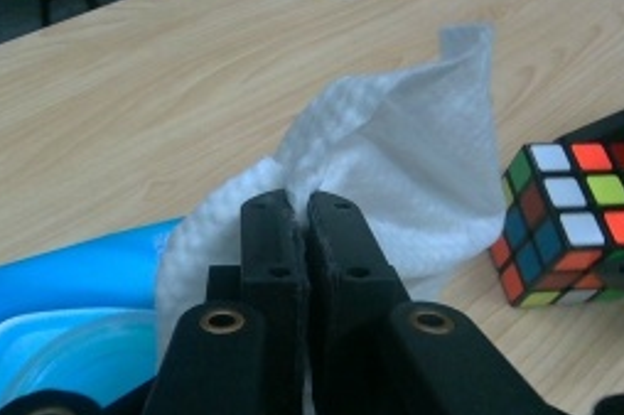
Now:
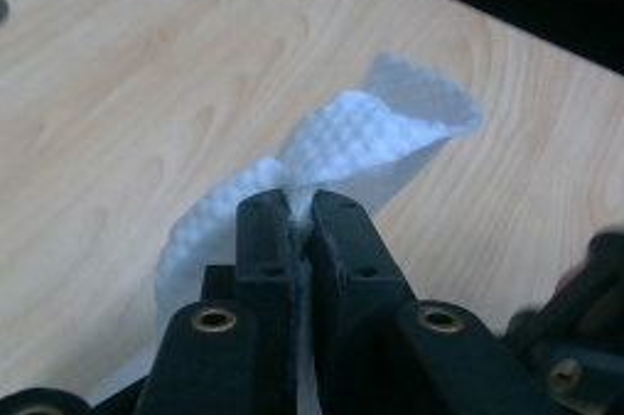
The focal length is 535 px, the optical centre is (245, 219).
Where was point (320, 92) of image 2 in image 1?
out of view
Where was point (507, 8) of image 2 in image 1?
out of view
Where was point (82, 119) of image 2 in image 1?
[429, 59]
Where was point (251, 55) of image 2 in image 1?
[570, 34]
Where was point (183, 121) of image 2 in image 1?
[508, 73]
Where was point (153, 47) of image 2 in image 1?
[485, 19]
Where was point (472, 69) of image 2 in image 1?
out of view
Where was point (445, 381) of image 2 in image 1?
on the gripper
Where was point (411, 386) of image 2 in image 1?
on the gripper
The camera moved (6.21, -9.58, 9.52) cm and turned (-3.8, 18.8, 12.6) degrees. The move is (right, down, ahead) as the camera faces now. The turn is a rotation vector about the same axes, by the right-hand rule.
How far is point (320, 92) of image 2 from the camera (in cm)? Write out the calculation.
Same point in image 1: out of view, so can't triangulate
Depth ~ 32.9 cm
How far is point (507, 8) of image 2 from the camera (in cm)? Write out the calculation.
Same point in image 1: out of view, so can't triangulate
Depth ~ 45.9 cm
